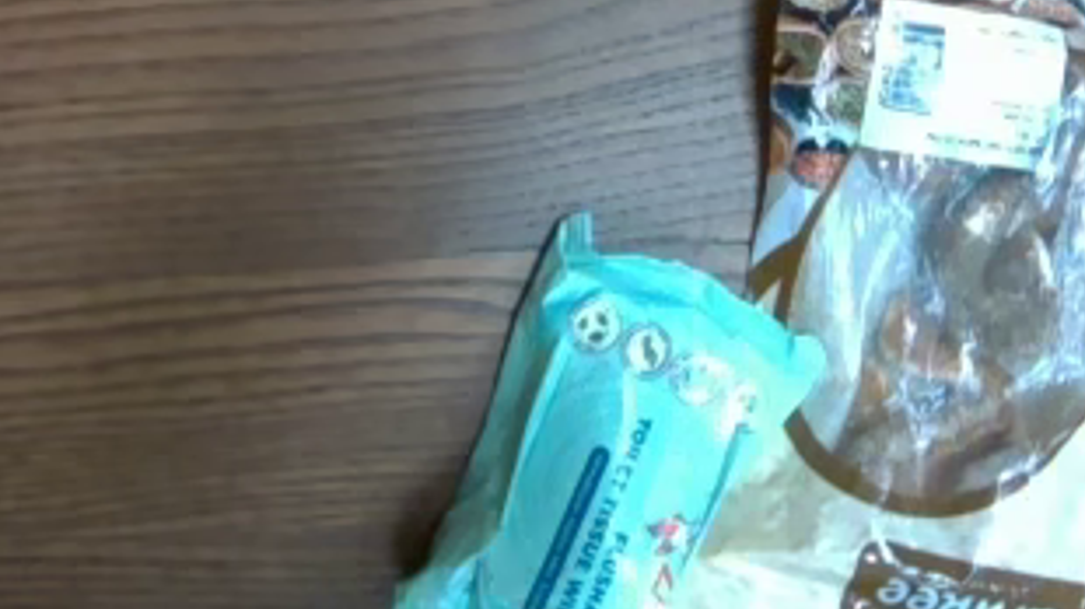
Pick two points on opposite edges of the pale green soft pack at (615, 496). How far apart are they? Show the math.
Physical size ≈ 6.3 cm
Edges: (481, 436), (697, 534)
Size in pixels = √((697 − 481)² + (534 − 436)²) = 237 px
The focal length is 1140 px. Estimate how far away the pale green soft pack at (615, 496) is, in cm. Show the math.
Distance from the camera = focal length × physical size / size in pixels = 1140 × 6.3 / 237 = 30.3 cm
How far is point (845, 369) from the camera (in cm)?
30.4
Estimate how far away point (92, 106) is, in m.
0.32
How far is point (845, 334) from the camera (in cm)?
30.5
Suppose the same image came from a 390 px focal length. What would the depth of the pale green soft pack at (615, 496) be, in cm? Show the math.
Distance from the camera = focal length × physical size / size in pixels = 390 × 6.3 / 237 = 10.4 cm
